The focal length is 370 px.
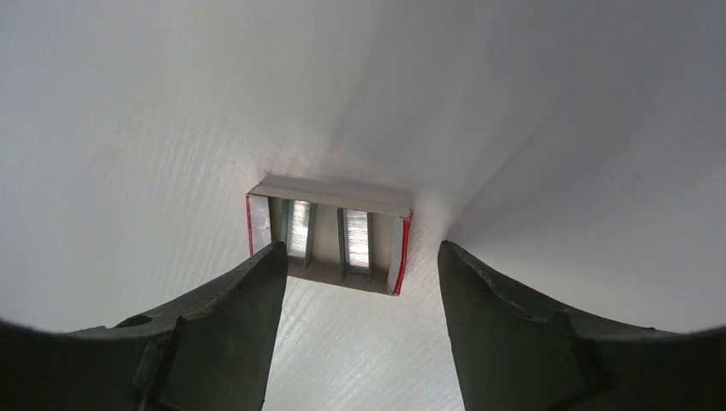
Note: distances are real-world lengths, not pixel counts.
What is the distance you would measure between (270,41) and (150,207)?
104mm

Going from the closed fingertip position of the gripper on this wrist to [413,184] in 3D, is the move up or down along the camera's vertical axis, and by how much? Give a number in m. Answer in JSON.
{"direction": "up", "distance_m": 0.025}

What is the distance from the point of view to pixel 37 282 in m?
0.23

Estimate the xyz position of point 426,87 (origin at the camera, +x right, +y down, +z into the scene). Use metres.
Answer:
(0.021, -0.041, 0.127)

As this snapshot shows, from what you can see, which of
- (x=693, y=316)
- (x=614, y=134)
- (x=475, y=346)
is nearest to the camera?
(x=475, y=346)

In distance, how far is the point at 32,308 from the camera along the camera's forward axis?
0.24 meters

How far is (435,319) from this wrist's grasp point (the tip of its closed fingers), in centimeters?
5.3

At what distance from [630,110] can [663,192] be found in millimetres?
32

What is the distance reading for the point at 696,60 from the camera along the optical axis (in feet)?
0.35

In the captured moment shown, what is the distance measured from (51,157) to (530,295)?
220 millimetres

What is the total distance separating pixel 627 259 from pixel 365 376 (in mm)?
135

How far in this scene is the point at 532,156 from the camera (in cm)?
12.9

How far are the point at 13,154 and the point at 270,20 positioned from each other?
0.526 ft

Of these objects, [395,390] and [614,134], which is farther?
[395,390]

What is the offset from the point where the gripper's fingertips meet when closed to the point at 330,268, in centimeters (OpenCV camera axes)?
(-1.4, 1.1, 1.5)

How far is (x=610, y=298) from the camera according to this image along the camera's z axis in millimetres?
145

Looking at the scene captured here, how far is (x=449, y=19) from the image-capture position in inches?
4.61

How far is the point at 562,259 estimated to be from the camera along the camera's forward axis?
143 mm

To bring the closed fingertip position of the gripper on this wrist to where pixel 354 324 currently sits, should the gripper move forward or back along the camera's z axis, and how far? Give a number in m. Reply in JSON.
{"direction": "forward", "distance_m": 0.032}

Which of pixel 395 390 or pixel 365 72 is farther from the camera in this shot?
pixel 395 390

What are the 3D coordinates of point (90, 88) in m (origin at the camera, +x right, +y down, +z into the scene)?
(-0.120, -0.051, 0.158)

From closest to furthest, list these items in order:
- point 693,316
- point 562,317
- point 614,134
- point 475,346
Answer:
point 562,317 < point 475,346 < point 614,134 < point 693,316

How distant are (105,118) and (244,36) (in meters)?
0.08

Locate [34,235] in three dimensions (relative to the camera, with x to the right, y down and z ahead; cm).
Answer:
(-19.0, 1.7, 20.8)

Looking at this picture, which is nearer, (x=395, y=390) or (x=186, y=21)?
(x=186, y=21)

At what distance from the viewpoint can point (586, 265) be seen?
5.58 inches

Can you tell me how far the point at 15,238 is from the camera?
0.699 feet
